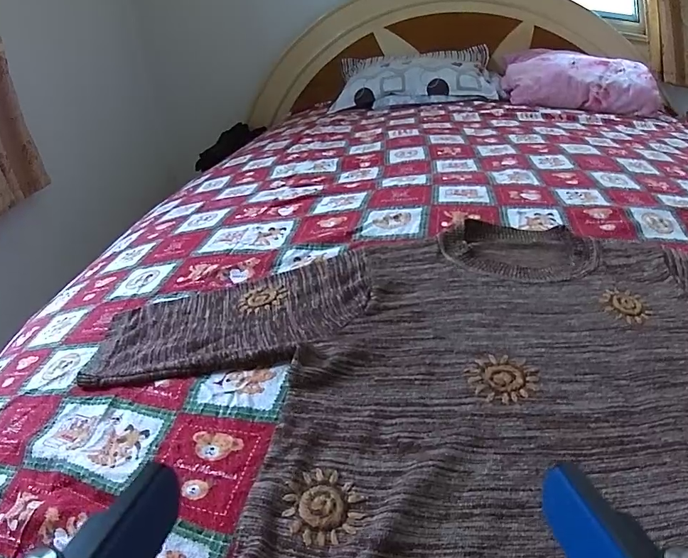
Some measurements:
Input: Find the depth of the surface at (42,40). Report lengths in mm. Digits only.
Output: 1179
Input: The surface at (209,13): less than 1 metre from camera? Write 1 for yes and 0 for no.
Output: 0
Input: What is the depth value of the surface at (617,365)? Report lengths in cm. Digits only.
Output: 28.5
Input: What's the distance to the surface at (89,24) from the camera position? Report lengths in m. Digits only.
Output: 1.410
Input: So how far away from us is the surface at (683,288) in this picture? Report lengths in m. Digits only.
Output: 0.334
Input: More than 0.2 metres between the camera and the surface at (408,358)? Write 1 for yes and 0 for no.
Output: 1
